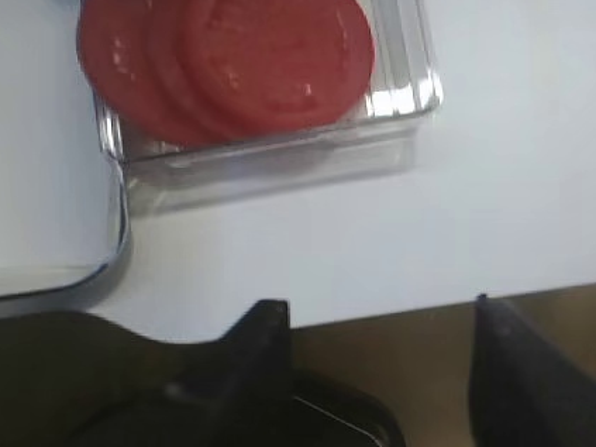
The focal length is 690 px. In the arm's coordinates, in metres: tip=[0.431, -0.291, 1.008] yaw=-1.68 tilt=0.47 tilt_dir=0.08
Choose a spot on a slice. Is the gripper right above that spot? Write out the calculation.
Slice: pixel (276, 47)
Going straight down, the gripper lands at: (418, 317)
Gap right in the image ~ -0.058 m
Gap up in the image ~ 0.112 m
Image right, in the arm's axes = (cos(yaw), sin(yaw)) = (cos(-1.68), sin(-1.68)) = (-0.109, -0.994)
Image up, in the arm's axes = (-sin(yaw), cos(yaw)) = (0.994, -0.109)
Move = gap right * image right + gap up * image up = -0.058 * (-0.109, -0.994) + 0.112 * (0.994, -0.109) = (0.118, 0.045) m
Goal = tip + move = (0.431, -0.291) + (0.118, 0.045) = (0.549, -0.246) m
Distance to move = sqrt(0.118**2 + 0.045**2) = 0.126 m
Lined up (within 0.02 m)? 0.126 >= 0.02, so no
